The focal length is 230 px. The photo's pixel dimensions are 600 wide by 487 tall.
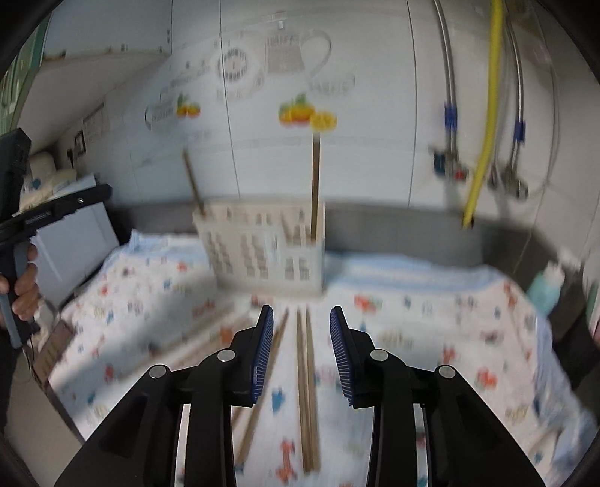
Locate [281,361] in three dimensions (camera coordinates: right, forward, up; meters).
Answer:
(-0.023, 0.279, -0.140)

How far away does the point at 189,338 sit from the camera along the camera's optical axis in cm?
31.1

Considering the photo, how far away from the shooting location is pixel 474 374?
215mm

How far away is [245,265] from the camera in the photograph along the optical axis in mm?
347

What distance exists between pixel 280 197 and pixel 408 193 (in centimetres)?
24.3

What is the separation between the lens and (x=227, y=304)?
368mm

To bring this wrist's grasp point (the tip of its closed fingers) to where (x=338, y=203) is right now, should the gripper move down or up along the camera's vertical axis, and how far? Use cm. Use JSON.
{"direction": "up", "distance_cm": 12.8}

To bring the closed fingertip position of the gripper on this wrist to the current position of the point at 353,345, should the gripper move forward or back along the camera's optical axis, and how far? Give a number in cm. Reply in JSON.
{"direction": "back", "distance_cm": 4.2}

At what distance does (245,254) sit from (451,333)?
1.098 feet

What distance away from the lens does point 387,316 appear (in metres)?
0.324

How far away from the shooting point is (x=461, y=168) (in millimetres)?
256

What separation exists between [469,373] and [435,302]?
5.53 inches

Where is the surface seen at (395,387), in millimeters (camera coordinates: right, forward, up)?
(31, 61, -43)

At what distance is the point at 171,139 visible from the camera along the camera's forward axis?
407 mm

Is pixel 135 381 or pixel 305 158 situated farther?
pixel 305 158

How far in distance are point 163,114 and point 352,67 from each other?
0.398 meters

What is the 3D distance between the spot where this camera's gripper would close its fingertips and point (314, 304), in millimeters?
236

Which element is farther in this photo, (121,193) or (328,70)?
(121,193)

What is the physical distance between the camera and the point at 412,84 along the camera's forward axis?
10.22 inches

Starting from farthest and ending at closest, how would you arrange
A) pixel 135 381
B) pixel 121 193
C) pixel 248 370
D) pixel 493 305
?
pixel 121 193
pixel 493 305
pixel 135 381
pixel 248 370

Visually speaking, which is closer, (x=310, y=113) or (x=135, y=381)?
(x=135, y=381)

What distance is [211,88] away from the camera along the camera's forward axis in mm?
329

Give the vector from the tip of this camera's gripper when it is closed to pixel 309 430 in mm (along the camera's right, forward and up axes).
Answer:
(10, 70, -156)

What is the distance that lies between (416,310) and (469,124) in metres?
0.330

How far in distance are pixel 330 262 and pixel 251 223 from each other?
0.191 m

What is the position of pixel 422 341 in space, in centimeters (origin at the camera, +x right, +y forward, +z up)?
(17.4, 27.8, -12.4)

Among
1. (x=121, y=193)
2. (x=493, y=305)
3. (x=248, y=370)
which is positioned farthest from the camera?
(x=121, y=193)
